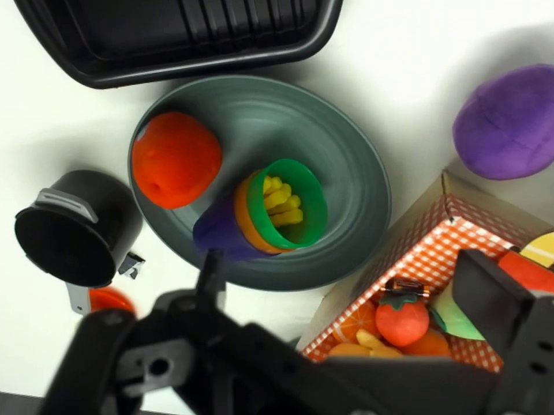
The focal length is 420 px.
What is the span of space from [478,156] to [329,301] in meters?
0.231

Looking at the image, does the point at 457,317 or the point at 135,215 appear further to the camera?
the point at 135,215

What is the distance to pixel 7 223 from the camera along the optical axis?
0.562 metres

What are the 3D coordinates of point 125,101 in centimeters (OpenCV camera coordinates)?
(-14.6, -10.2, 40.1)

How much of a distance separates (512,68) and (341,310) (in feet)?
0.777

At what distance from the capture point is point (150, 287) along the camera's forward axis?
588 millimetres

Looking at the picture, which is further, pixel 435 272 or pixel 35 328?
pixel 35 328

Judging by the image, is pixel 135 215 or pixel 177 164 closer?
pixel 177 164

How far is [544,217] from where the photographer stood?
0.387 m

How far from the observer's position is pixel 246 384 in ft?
0.282

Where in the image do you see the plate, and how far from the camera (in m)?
(355, 178), 0.389 m

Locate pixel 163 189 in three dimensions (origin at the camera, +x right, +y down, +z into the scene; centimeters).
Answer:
(-9.6, -1.5, 35.2)

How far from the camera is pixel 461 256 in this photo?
0.515ft

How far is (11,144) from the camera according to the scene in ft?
1.529

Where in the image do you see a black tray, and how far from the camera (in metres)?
(133, 29), 0.351 metres

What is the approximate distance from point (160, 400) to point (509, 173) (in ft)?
2.501

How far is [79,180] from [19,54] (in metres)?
0.132

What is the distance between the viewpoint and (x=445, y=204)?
0.314 meters

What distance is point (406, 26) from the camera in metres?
0.311

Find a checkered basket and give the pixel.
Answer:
[453, 233]

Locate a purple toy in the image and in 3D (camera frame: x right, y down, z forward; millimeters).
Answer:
[523,121], at (156, -55, 278)
